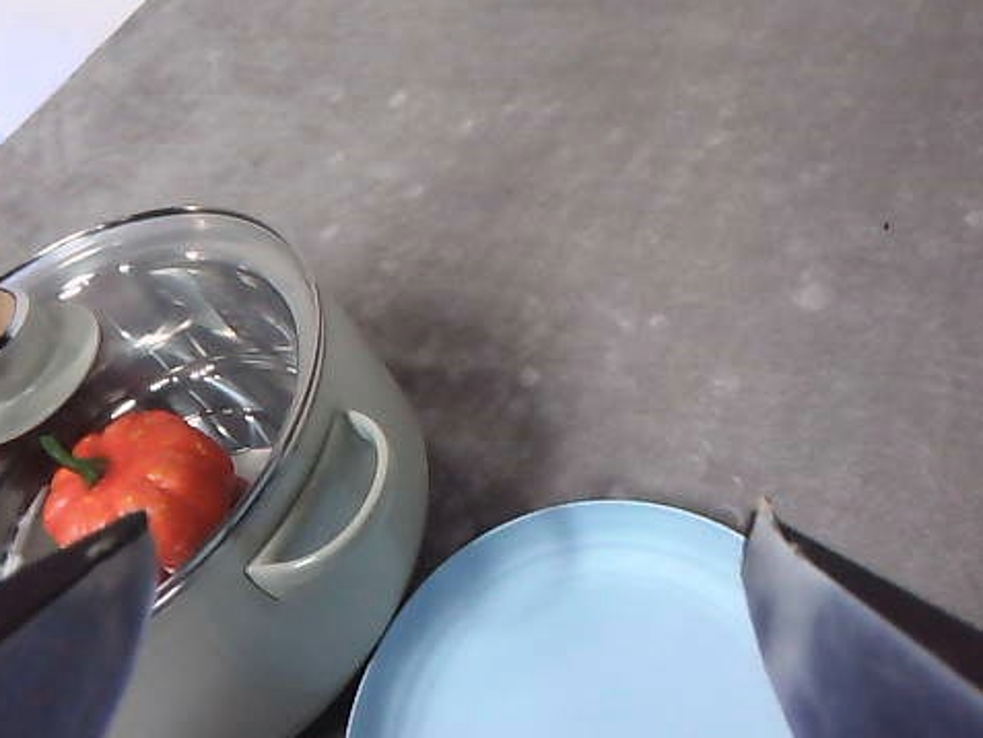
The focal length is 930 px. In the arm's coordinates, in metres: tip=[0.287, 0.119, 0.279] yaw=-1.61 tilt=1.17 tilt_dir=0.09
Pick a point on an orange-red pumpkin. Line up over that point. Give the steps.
Orange-red pumpkin: at (143, 479)
Spot straight below the gripper: below the picture
Gap right in the picture: about -0.187 m
Gap up in the picture: about 0.166 m
Picture right, in the arm's axes = (cos(yaw), sin(yaw)) = (cos(-1.61), sin(-1.61)) = (-0.039, -0.999)
Picture up, in the arm's axes = (-sin(yaw), cos(yaw)) = (0.999, -0.039)
Move = gap right * picture right + gap up * picture up = -0.187 * (-0.039, -0.999) + 0.166 * (0.999, -0.039) = (0.173, 0.180) m
Goal = tip + move = (0.287, 0.119) + (0.173, 0.180) = (0.460, 0.299) m
Length of the move = sqrt(0.173^2 + 0.180^2) = 0.250 m
Lined up already (within 0.02 m)? 0.250 >= 0.02, so no
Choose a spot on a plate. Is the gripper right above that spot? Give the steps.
Plate: at (600, 691)
Spot straight below the gripper: below the picture
Gap right in the picture: about -0.014 m
Gap up in the picture: about 0.093 m
Picture right, in the arm's axes = (cos(yaw), sin(yaw)) = (cos(-1.61), sin(-1.61)) = (-0.039, -0.999)
Picture up, in the arm's axes = (-sin(yaw), cos(yaw)) = (0.999, -0.039)
Move = gap right * picture right + gap up * picture up = -0.014 * (-0.039, -0.999) + 0.093 * (0.999, -0.039) = (0.093, 0.010) m
Goal = tip + move = (0.287, 0.119) + (0.093, 0.010) = (0.380, 0.129) m
Length of the move = sqrt(0.093^2 + 0.010^2) = 0.094 m
Lined up (within 0.02 m)? 0.094 >= 0.02, so no
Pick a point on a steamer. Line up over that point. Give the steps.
Steamer: at (301, 586)
Spot straight below the gripper: below the picture
Gap right in the picture: about -0.103 m
Gap up in the picture: about 0.098 m
Picture right, in the arm's axes = (cos(yaw), sin(yaw)) = (cos(-1.61), sin(-1.61)) = (-0.039, -0.999)
Picture up, in the arm's axes = (-sin(yaw), cos(yaw)) = (0.999, -0.039)
Move = gap right * picture right + gap up * picture up = -0.103 * (-0.039, -0.999) + 0.098 * (0.999, -0.039) = (0.102, 0.099) m
Goal = tip + move = (0.287, 0.119) + (0.102, 0.099) = (0.389, 0.218) m
Length of the move = sqrt(0.102^2 + 0.099^2) = 0.142 m
Lined up already (within 0.02 m)? 0.142 >= 0.02, so no
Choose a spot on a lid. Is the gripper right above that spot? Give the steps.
Lid: at (170, 328)
Spot straight below the gripper: below the picture
Gap right in the picture: about -0.208 m
Gap up in the picture: about 0.278 m
Picture right, in the arm's axes = (cos(yaw), sin(yaw)) = (cos(-1.61), sin(-1.61)) = (-0.039, -0.999)
Picture up, in the arm's axes = (-sin(yaw), cos(yaw)) = (0.999, -0.039)
Move = gap right * picture right + gap up * picture up = -0.208 * (-0.039, -0.999) + 0.278 * (0.999, -0.039) = (0.286, 0.197) m
Goal = tip + move = (0.287, 0.119) + (0.286, 0.197) = (0.573, 0.316) m
Length of the move = sqrt(0.286^2 + 0.197^2) = 0.347 m
Lined up (within 0.02 m)? 0.347 >= 0.02, so no
